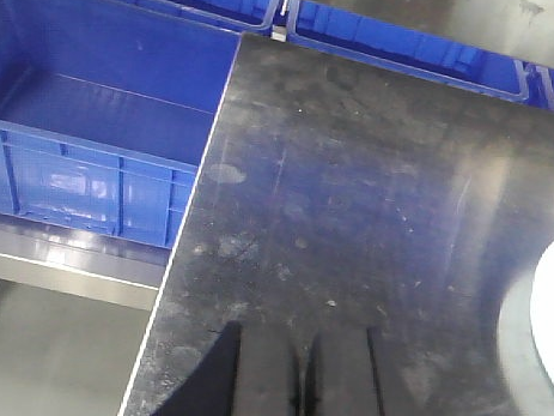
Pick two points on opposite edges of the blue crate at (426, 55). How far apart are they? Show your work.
True span ~ 41.5 cm
Edges: (288, 18), (526, 83)
Span in the image = sqrt((526 - 288)**2 + (83 - 18)**2) = 247 px
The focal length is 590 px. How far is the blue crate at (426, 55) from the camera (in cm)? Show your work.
Depth = focal length * true span / span in the image = 590 * 41.5 / 247 = 99.1 cm
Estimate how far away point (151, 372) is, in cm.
29.0
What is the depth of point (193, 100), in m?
1.021
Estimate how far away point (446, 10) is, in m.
0.446
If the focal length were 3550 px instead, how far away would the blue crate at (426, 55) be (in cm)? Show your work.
Depth = focal length * true span / span in the image = 3550 * 41.5 / 247 = 596.5 cm
